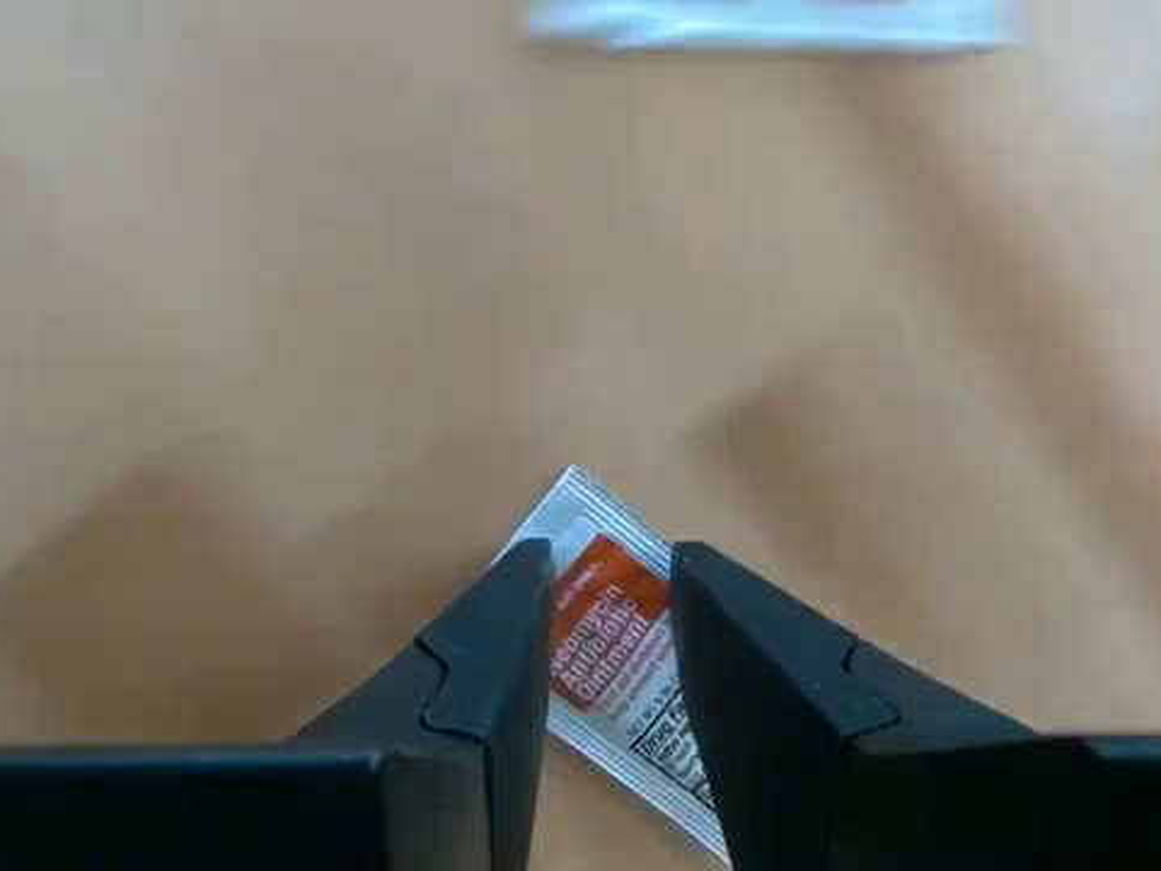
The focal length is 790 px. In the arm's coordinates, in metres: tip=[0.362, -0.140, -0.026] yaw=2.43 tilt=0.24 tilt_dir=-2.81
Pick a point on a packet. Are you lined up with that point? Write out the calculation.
Packet: at (579, 494)
Spot straight below the gripper: (609, 572)
Error right in the image ≈ -0.007 m
Error up in the image ≈ 0.014 m
Image right, in the arm's axes = (cos(yaw), sin(yaw)) = (cos(2.43), sin(2.43)) = (-0.757, 0.653)
Image up, in the arm's axes = (-sin(yaw), cos(yaw)) = (-0.653, -0.757)
Move = error right * image right + error up * image up = -0.007 * (-0.757, 0.653) + 0.014 * (-0.653, -0.757) = (-0.004, -0.015) m
New position = tip + move = (0.362, -0.140) + (-0.004, -0.015) = (0.358, -0.155) m
Length of the move = sqrt((-0.004)^2 + (-0.015)^2) = 0.016 m
Lined up (within 0.02 m)? 0.016 < 0.02, so yes
